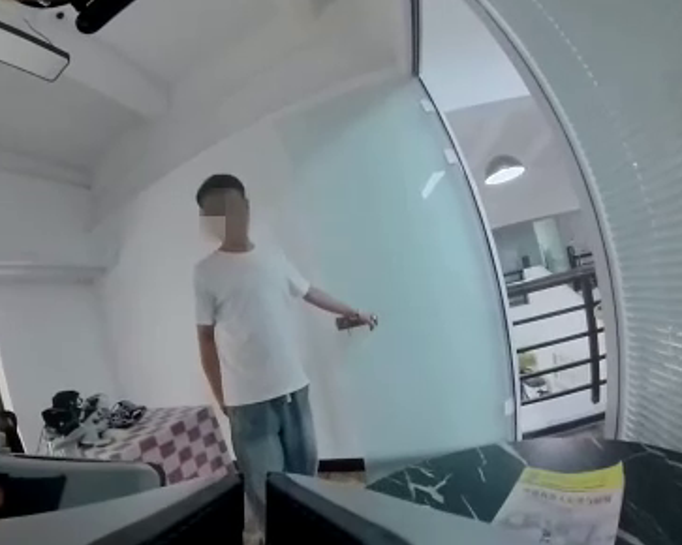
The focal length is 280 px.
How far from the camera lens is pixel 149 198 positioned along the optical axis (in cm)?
202.9

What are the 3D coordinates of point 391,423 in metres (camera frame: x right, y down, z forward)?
(0.337, 0.868, 1.559)

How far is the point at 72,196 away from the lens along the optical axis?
204.2 centimetres

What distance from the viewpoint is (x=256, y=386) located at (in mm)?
949

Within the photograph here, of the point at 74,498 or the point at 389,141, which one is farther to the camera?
the point at 389,141

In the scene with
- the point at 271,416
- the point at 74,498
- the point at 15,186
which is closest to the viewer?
the point at 74,498

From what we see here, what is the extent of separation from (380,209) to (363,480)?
1.633 meters

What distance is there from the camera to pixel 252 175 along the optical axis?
181.8 cm

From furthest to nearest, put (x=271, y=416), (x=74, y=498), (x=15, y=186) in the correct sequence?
(x=15, y=186)
(x=271, y=416)
(x=74, y=498)

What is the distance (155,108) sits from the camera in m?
2.057

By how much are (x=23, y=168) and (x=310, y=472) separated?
3.360 metres

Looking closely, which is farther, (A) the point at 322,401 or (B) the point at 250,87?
(B) the point at 250,87

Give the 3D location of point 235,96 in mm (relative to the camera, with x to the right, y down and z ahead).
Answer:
(-699, -1349, 1947)

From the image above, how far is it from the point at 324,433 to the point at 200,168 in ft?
6.760

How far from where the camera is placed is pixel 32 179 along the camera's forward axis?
1.668 metres

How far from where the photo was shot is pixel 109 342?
1981mm

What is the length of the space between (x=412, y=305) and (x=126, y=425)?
1614 mm

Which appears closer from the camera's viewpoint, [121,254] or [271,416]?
[271,416]

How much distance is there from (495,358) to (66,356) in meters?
3.202

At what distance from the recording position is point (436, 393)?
154.0cm

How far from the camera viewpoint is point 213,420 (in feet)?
3.960

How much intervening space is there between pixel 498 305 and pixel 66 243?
3359 millimetres

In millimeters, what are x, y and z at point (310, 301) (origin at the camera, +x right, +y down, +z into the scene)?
(-141, 137, 1368)
